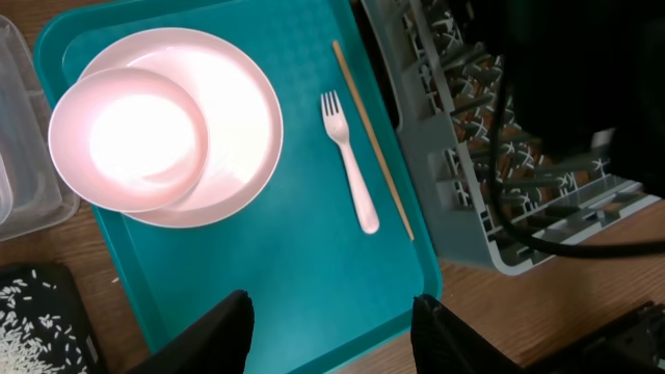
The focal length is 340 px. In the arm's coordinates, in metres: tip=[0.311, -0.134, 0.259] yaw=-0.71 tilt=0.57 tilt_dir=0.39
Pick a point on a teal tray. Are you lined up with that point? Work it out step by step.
Teal tray: at (334, 279)
Where the gripper would land: (261, 230)
Error right in the picture ≈ 0.079 m
Error up in the picture ≈ -0.053 m
Picture right, in the arm's axes = (cos(yaw), sin(yaw)) = (cos(-0.71), sin(-0.71)) = (0.758, -0.652)
Picture up, in the arm's axes = (-sin(yaw), cos(yaw)) = (0.652, 0.758)
Move = error right × picture right + error up × picture up = 0.079 × (0.758, -0.652) + (-0.053) × (0.652, 0.758) = (0.025, -0.092) m
New position = tip + move = (0.311, -0.134) + (0.025, -0.092) = (0.336, -0.226) m
Length of the move = √(0.025² + (-0.092)²) = 0.095 m
Lined up (within 0.02 m)? 0.095 ≥ 0.02, so no
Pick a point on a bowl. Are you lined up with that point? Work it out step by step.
Bowl: at (128, 129)
Where the gripper would land: (261, 230)
Error right in the picture ≈ -0.123 m
Error up in the picture ≈ 0.096 m
Picture right, in the arm's axes = (cos(yaw), sin(yaw)) = (cos(-0.71), sin(-0.71)) = (0.758, -0.652)
Picture up, in the arm's axes = (-sin(yaw), cos(yaw)) = (0.652, 0.758)
Move = error right × picture right + error up × picture up = -0.123 × (0.758, -0.652) + 0.096 × (0.652, 0.758) = (-0.031, 0.153) m
New position = tip + move = (0.311, -0.134) + (-0.031, 0.153) = (0.280, 0.019) m
Length of the move = √((-0.031)² + 0.153²) = 0.156 m
Lined up (within 0.02 m)? 0.156 ≥ 0.02, so no
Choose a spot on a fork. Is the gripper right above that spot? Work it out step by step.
Fork: at (336, 124)
Where the gripper would land: (261, 230)
Error right in the picture ≈ 0.077 m
Error up in the picture ≈ 0.115 m
Picture right, in the arm's axes = (cos(yaw), sin(yaw)) = (cos(-0.71), sin(-0.71)) = (0.758, -0.652)
Picture up, in the arm's axes = (-sin(yaw), cos(yaw)) = (0.652, 0.758)
Move = error right × picture right + error up × picture up = 0.077 × (0.758, -0.652) + 0.115 × (0.652, 0.758) = (0.133, 0.037) m
New position = tip + move = (0.311, -0.134) + (0.133, 0.037) = (0.444, -0.097) m
Length of the move = √(0.133² + 0.037²) = 0.138 m
Lined up (within 0.02 m)? 0.138 ≥ 0.02, so no
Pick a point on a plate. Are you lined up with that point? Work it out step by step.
Plate: at (183, 53)
Where the gripper would land: (261, 230)
Error right in the picture ≈ -0.078 m
Error up in the picture ≈ 0.172 m
Picture right, in the arm's axes = (cos(yaw), sin(yaw)) = (cos(-0.71), sin(-0.71)) = (0.758, -0.652)
Picture up, in the arm's axes = (-sin(yaw), cos(yaw)) = (0.652, 0.758)
Move = error right × picture right + error up × picture up = -0.078 × (0.758, -0.652) + 0.172 × (0.652, 0.758) = (0.053, 0.181) m
New position = tip + move = (0.311, -0.134) + (0.053, 0.181) = (0.364, 0.047) m
Length of the move = √(0.053² + 0.181²) = 0.189 m
Lined up (within 0.02 m)? 0.189 ≥ 0.02, so no
